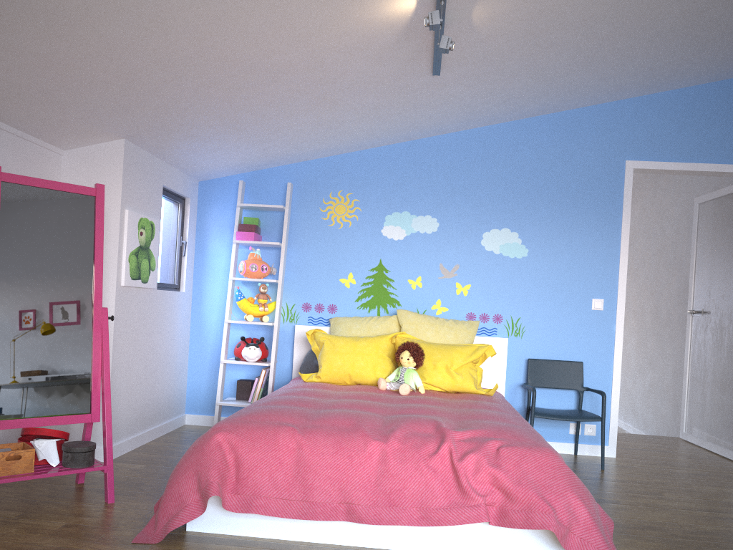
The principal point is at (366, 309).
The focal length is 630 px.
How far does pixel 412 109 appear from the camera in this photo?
13.0ft

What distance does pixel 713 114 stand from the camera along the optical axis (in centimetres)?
450

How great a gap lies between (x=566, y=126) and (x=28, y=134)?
3479mm

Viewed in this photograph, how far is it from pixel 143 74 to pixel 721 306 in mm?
4438

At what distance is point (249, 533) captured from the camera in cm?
260

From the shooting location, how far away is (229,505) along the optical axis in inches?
98.1

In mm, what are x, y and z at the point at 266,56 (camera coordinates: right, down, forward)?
(-451, -1145, 2862)

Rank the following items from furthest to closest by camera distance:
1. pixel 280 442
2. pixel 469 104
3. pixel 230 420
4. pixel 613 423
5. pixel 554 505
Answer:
pixel 613 423, pixel 469 104, pixel 230 420, pixel 280 442, pixel 554 505

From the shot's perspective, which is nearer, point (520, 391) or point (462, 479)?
point (462, 479)

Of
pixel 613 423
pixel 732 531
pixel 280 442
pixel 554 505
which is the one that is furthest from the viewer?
pixel 613 423

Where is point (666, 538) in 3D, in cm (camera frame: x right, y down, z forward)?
(137, 104, 288)

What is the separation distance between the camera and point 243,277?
478cm

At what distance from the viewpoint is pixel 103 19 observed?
91.6 inches

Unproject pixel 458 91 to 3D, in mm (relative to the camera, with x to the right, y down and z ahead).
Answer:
(547, -1300, 3772)

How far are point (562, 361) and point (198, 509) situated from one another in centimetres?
294

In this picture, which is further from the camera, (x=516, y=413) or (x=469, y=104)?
(x=469, y=104)

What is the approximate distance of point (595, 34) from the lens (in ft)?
10.7

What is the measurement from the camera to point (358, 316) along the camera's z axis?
4.53m

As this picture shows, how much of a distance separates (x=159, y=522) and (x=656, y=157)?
4015 millimetres

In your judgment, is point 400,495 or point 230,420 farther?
point 230,420

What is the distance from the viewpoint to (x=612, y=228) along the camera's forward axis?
4.55 m

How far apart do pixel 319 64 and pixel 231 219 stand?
1.98 m

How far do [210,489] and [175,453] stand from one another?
62.6 inches
